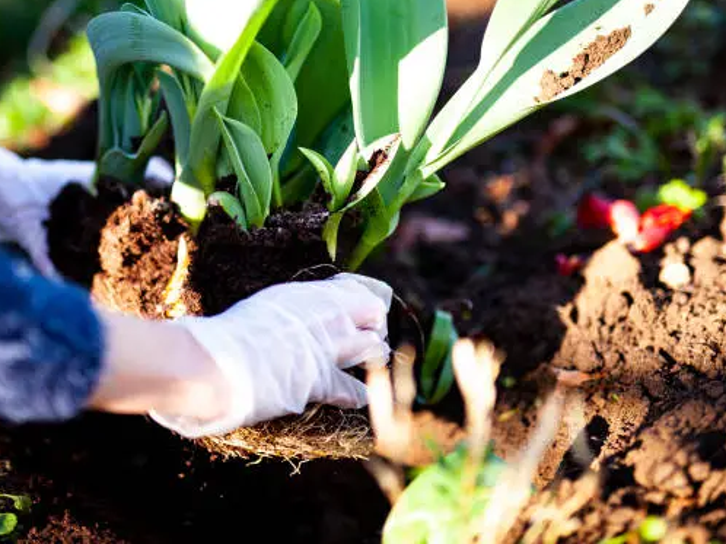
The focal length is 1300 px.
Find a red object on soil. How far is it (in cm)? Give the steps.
Position in the image: (630, 222)
Endpoints: (578, 219), (682, 223)
Span in the image = sqrt((682 - 578)**2 + (223 - 219)**2) = 104 px
Actual span ~ 8.7 cm
Distance = focal length * actual span / span in the image = 1300 * 8.7 / 104 = 108.7 cm
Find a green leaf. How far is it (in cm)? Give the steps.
Position in the image: (136, 48)
Endpoints: (99, 86), (177, 31)
Span in the image = sqrt((177 - 99)**2 + (86 - 31)**2) = 95 px
Actual span ~ 6.5 cm
Distance = focal length * actual span / span in the image = 1300 * 6.5 / 95 = 88.9 cm
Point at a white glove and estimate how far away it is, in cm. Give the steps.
Position in the image: (290, 350)
Endpoints: (153, 417), (389, 301)
Span in the image = sqrt((389 - 153)**2 + (417 - 301)**2) = 263 px
Actual span ~ 16.8 cm
Distance = focal length * actual span / span in the image = 1300 * 16.8 / 263 = 83.0 cm
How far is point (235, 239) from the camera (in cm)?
92.4
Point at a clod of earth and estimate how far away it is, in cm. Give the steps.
Position in the image: (203, 285)
Endpoints: (66, 188), (372, 439)
Span in the image = sqrt((372 - 66)**2 + (439 - 188)**2) = 396 px
Actual span ~ 28.3 cm
Distance = focal length * actual span / span in the image = 1300 * 28.3 / 396 = 92.9 cm
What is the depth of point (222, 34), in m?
0.865
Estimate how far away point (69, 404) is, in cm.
72.8
